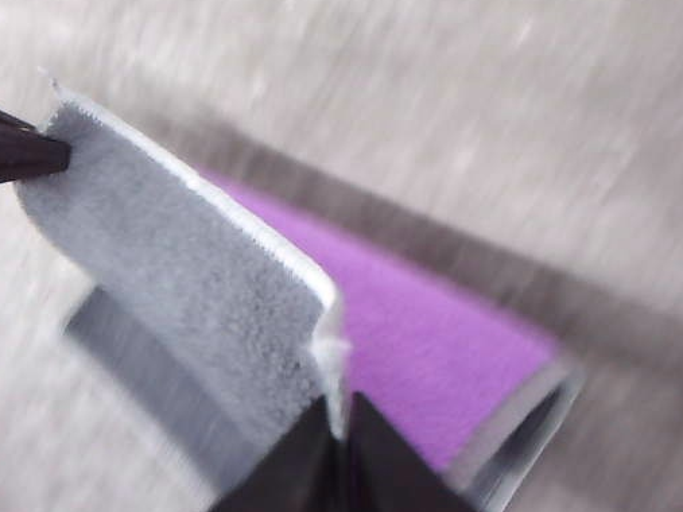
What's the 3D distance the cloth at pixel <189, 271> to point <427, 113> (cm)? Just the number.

10.7

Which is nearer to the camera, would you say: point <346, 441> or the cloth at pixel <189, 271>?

point <346, 441>

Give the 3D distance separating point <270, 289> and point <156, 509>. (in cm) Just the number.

13.2

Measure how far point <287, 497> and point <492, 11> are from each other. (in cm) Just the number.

20.4

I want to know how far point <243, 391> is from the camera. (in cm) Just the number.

17.2

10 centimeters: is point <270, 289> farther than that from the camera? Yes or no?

Yes

